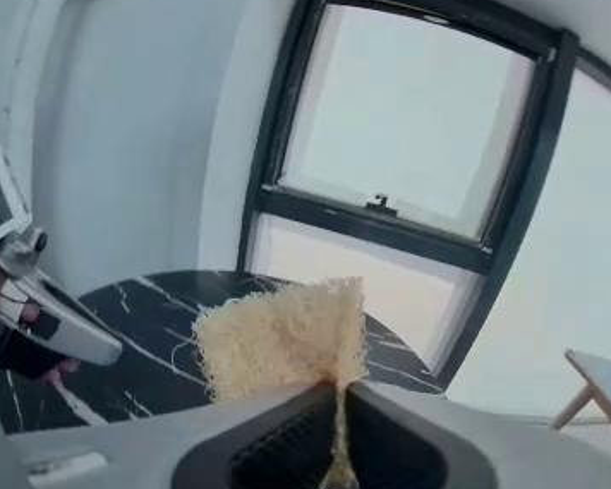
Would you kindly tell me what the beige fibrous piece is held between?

The gripper's two fingers

Please tell me whether the point at column 270, row 349 or the point at column 556, row 144 is farther from the camera.

point at column 556, row 144

How far is the point at column 273, row 158 from the sponge at column 280, row 333? (in cm) No need to be exact.

84

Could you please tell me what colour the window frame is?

The window frame is black.

Which lies at a shorter distance from the camera: the point at column 273, row 158 or the point at column 326, row 333?

point at column 326, row 333

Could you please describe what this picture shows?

A gripper's dark fingers hold a rough, fibrous piece of material in a room with a round table and a large framed window.

Does the sponge at column 280, row 333 sit beyond the 20 cm mark from the camera? True or false?

false

